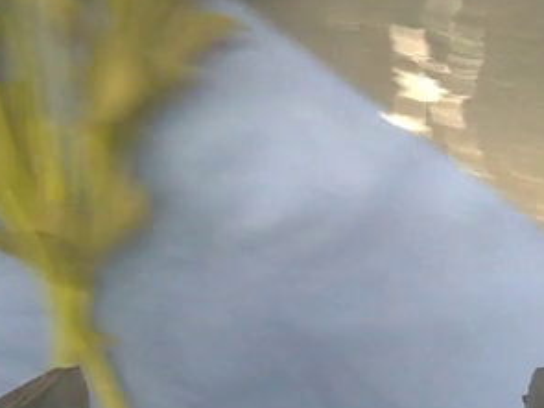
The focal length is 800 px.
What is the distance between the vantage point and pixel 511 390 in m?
0.280

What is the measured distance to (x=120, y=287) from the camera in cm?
30.0

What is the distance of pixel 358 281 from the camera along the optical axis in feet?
0.949

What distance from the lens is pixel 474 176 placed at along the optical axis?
288 millimetres

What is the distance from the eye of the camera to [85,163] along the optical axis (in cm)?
29.4

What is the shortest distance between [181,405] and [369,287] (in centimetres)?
8.3

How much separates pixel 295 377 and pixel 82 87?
0.129 meters

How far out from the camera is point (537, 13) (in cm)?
28.8

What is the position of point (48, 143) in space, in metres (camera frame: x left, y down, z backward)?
(0.079, -0.021, -0.293)

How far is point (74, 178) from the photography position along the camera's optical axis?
294 mm

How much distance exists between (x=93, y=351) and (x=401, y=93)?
14.9 cm

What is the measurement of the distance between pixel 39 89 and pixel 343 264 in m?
0.125

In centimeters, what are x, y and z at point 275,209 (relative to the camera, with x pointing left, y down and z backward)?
(-0.2, 0.3, -29.4)

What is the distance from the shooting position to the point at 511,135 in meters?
0.287

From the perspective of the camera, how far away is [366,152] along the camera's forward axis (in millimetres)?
292

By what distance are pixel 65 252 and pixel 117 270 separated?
0.020 meters

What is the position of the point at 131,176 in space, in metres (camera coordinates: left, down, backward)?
(0.051, -0.009, -0.301)

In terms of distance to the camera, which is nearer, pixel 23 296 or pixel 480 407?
pixel 480 407
